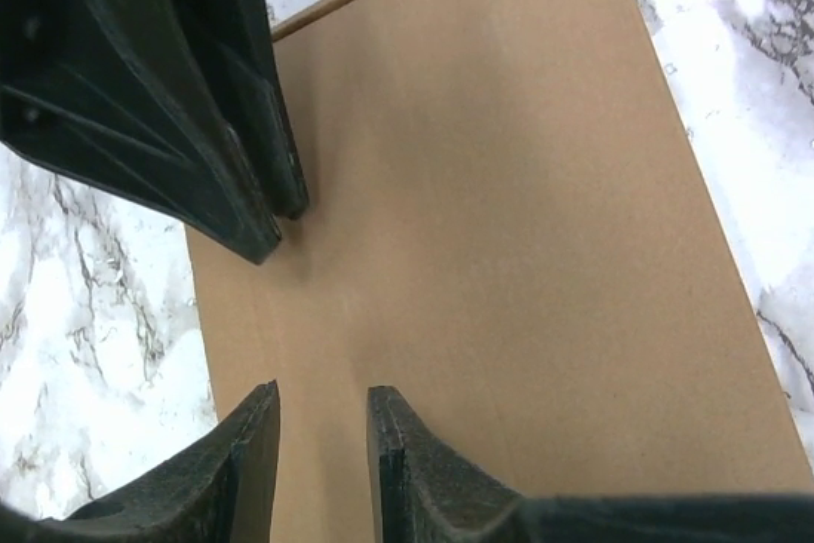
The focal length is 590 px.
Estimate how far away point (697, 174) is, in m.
0.156
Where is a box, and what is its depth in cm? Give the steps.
Pixel: (506, 254)
Endpoints: (211, 368), (704, 190)
Apparent span = sqrt((704 - 211)**2 + (368 - 190)**2) = 524 px
True span ~ 16.0 cm
Depth = focal length * true span / apparent span = 590 * 16.0 / 524 = 18.0 cm
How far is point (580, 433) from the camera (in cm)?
15.9
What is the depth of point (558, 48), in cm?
17.2
